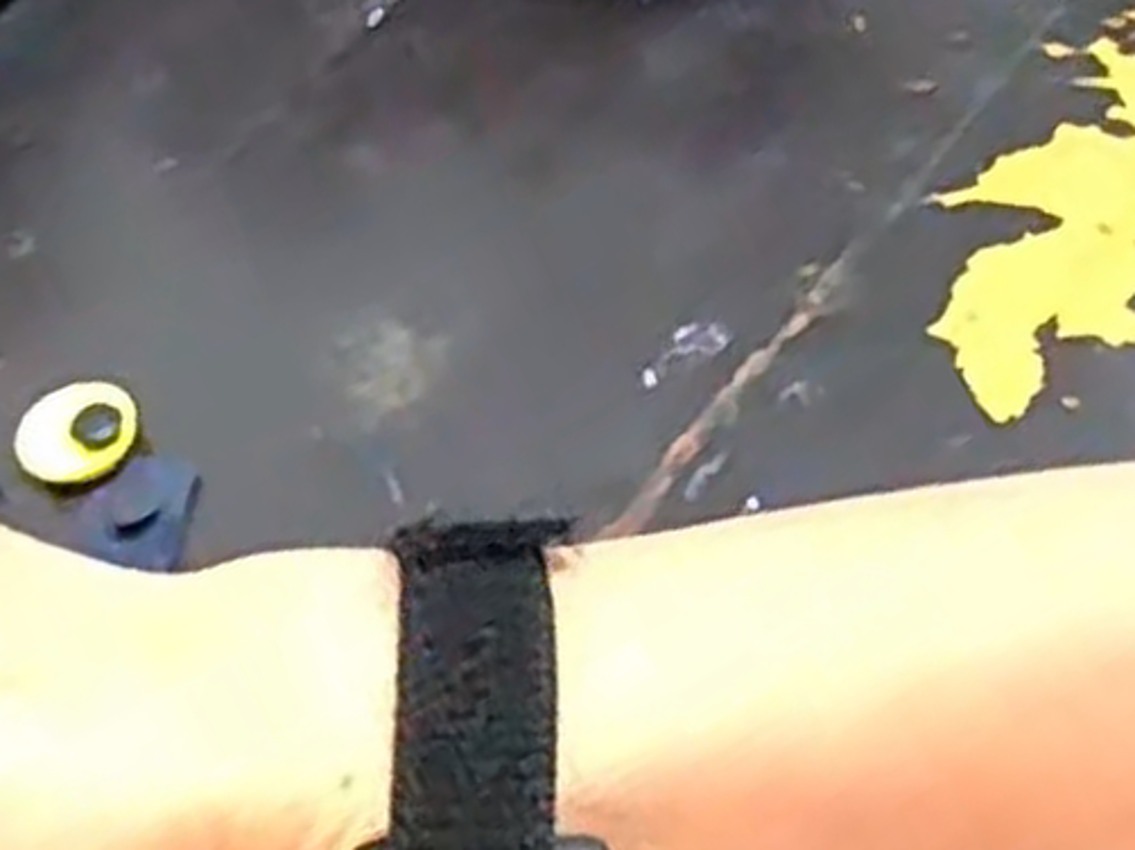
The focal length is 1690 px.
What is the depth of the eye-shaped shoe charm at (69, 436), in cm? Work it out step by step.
Opposite edges: (13, 436), (141, 436)
Real span ~ 2.7 cm
Span in pixels = 141 - 13 = 128 px
Depth = focal length * real span / span in pixels = 1690 * 2.7 / 128 = 35.6 cm
